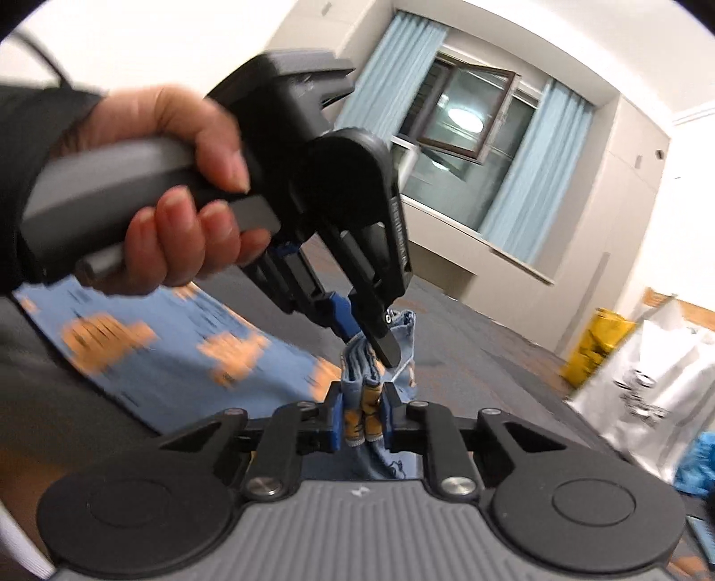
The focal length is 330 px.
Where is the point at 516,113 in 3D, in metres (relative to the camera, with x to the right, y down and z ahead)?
(1.358, -1.726, 2.322)

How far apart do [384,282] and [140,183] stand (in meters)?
0.13

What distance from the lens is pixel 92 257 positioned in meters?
0.09

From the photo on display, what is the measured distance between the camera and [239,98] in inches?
4.80

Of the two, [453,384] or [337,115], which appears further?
[337,115]

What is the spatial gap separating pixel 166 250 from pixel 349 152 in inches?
3.45

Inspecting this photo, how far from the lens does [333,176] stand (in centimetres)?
14.7

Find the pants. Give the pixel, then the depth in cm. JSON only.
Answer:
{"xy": [178, 340], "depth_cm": 21.6}

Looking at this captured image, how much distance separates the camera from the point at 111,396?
0.456ft

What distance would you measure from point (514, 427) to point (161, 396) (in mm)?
180

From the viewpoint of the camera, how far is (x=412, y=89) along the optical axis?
201.0cm

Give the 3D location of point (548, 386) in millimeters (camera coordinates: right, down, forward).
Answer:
(444, 185, 688)

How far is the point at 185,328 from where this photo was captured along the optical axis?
233mm

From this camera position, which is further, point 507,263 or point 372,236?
point 507,263

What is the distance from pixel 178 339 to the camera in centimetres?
21.6

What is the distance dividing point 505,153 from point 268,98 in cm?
292.4

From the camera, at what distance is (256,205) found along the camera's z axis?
0.15m

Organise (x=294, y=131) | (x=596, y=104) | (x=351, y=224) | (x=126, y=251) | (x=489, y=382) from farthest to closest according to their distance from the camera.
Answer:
1. (x=596, y=104)
2. (x=489, y=382)
3. (x=351, y=224)
4. (x=294, y=131)
5. (x=126, y=251)
